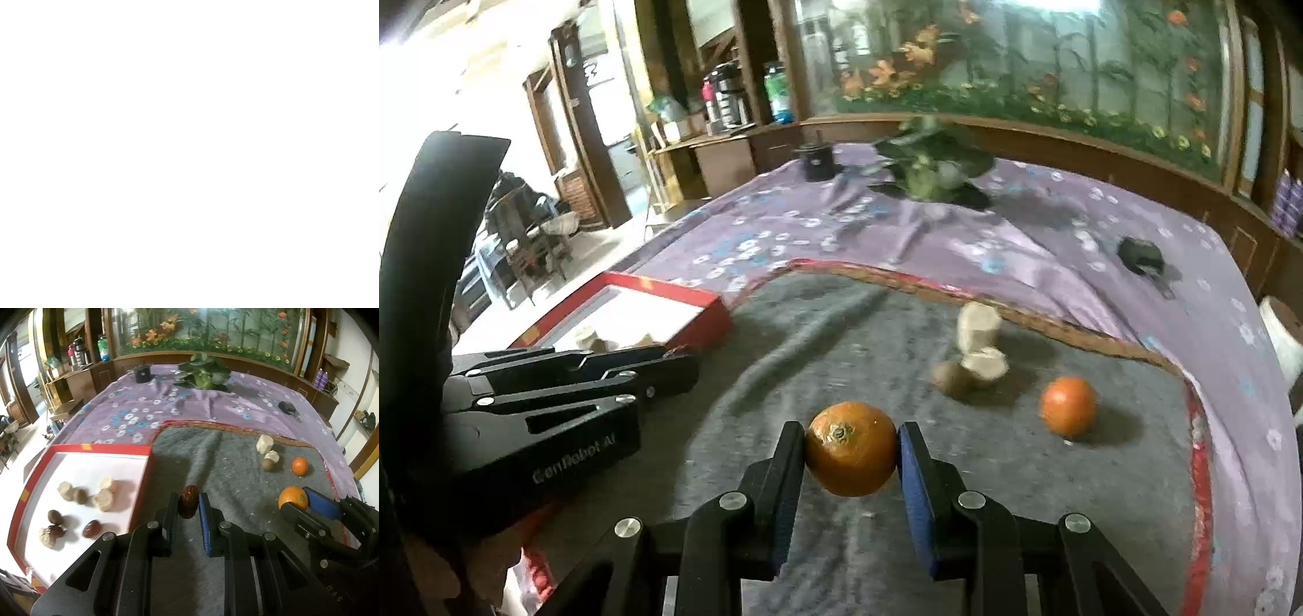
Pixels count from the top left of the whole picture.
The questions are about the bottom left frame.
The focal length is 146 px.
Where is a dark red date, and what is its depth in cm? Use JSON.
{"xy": [188, 504], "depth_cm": 11.7}
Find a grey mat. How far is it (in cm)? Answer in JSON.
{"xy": [212, 455], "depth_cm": 24.0}
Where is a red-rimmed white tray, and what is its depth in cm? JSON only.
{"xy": [99, 459], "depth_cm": 22.7}
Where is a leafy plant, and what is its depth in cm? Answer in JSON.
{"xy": [203, 372], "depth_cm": 36.5}
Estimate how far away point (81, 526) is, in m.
0.145
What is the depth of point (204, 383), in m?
0.382
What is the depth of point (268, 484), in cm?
20.9
